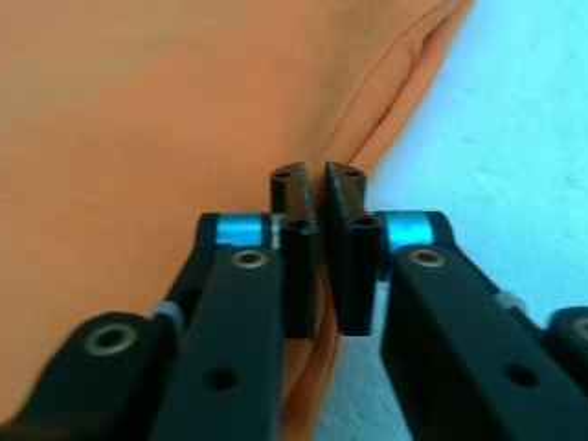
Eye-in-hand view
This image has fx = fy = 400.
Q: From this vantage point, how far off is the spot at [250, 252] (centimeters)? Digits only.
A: 7.6
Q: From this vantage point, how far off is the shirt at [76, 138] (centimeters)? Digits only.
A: 13.4
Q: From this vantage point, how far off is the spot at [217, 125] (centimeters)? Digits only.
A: 13.4
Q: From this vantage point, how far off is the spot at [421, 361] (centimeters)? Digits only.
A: 6.5
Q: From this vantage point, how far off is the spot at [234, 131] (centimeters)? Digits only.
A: 13.2
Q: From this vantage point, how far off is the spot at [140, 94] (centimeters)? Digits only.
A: 14.4
